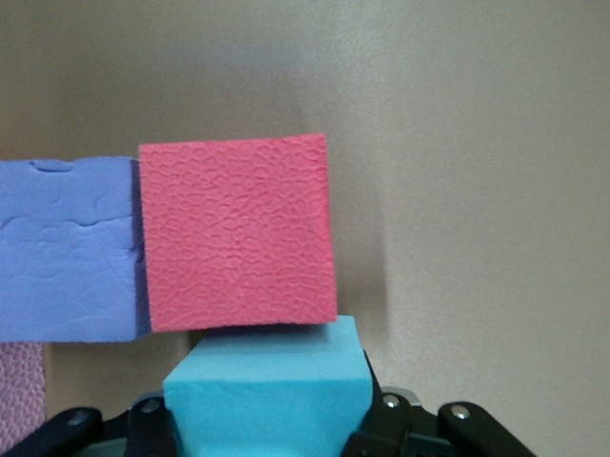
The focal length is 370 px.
Down or up in the picture: which way must the red block located at column 235, row 209 go to end up at the light blue block located at column 284, row 390?
[1] up
[2] down
=> 2
Considering the gripper fingers open to 0.11m, is the red block located at column 235, row 209 too wide to fit between them?
[1] No
[2] Yes
=> 1
